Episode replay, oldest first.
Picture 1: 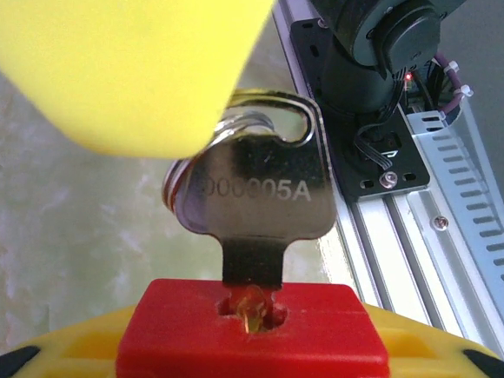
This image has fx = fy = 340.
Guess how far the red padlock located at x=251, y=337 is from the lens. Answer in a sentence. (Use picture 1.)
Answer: As far as I can tell, the red padlock located at x=251, y=337 is 0.053 metres from the camera.
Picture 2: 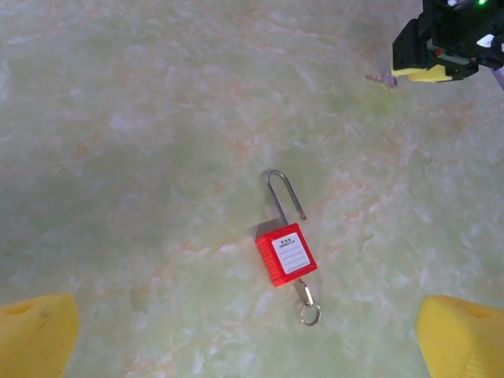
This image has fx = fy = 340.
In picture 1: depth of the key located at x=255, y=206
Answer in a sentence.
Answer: In camera coordinates, the key located at x=255, y=206 has a depth of 0.062 metres.
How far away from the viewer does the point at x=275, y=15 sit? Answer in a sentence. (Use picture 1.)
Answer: The photo places the point at x=275, y=15 at a depth of 0.363 metres.
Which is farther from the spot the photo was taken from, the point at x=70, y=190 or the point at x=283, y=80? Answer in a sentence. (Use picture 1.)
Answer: Of the point at x=70, y=190 and the point at x=283, y=80, the one sitting further away is the point at x=283, y=80.
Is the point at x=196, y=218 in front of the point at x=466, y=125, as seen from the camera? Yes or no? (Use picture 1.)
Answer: yes
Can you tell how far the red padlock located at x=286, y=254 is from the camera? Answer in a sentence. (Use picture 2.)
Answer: The depth of the red padlock located at x=286, y=254 is 0.296 metres.
